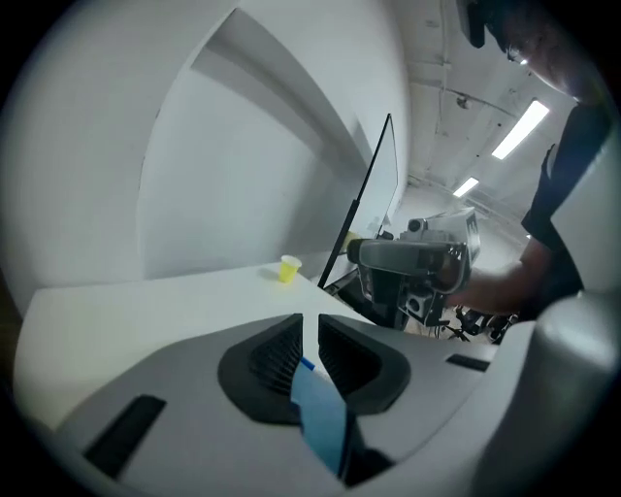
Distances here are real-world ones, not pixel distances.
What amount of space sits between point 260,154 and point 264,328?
0.635 meters

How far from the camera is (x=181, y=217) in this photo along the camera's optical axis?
400mm

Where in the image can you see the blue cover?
(324, 414)

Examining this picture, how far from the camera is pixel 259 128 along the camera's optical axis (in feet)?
1.503

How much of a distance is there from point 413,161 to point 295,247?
12.523 feet

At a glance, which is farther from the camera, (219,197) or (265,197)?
(265,197)

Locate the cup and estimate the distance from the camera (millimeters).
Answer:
[287, 269], 483 millimeters

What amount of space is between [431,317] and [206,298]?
0.427 m

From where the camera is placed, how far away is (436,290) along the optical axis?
138 mm

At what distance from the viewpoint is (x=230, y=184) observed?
0.492 m

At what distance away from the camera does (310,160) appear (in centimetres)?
75.3

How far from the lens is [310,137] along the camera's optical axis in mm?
668

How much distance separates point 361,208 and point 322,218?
0.374 meters

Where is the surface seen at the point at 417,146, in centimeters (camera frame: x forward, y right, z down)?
(224.6, 221.8, -206.3)

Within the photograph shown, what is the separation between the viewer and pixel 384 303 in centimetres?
18.1

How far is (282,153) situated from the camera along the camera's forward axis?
1.967 feet

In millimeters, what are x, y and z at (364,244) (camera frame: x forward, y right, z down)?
(123, 48, -2)

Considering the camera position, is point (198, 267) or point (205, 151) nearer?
point (205, 151)

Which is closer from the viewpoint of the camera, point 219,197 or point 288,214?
point 219,197
